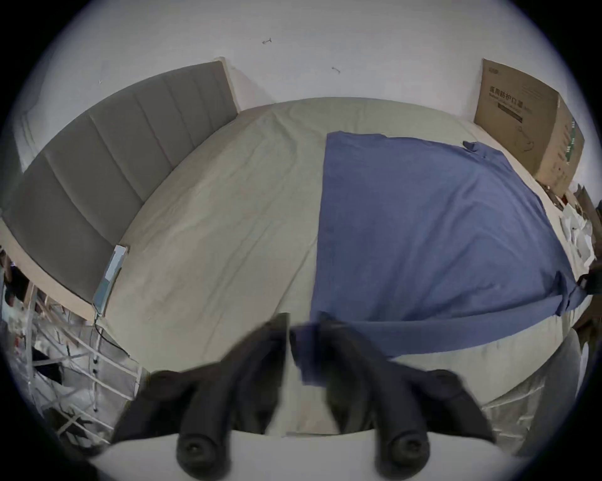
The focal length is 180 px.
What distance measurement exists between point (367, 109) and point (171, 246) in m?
0.77

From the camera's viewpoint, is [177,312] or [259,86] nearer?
[177,312]

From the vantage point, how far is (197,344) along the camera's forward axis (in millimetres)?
163

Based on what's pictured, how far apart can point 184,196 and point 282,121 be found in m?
0.41

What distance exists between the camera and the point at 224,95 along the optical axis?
0.65 meters

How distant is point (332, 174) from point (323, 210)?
0.09m

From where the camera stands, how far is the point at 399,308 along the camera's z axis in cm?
15.8

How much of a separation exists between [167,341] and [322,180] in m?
0.33

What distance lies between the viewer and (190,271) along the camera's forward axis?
22.0 cm

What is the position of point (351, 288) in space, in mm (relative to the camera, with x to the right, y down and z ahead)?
(53, 50, 180)

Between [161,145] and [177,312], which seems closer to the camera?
[177,312]

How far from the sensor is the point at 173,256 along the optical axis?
240 mm

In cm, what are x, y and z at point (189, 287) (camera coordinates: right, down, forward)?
(-15.1, 6.3, 20.6)

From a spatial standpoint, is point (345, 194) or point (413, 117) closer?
point (345, 194)

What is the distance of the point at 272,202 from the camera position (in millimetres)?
271

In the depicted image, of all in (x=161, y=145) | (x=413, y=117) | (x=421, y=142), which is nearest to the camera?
(x=421, y=142)

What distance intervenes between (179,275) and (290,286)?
0.17 m

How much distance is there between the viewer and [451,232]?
0.632ft

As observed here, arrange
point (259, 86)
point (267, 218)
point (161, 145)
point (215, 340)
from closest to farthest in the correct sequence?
point (215, 340)
point (267, 218)
point (161, 145)
point (259, 86)

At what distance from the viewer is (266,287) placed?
19.4cm

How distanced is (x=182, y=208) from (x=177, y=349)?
267 mm

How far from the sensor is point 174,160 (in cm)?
46.8

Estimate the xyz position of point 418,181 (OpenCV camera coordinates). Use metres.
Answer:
(0.206, -0.105, 0.260)
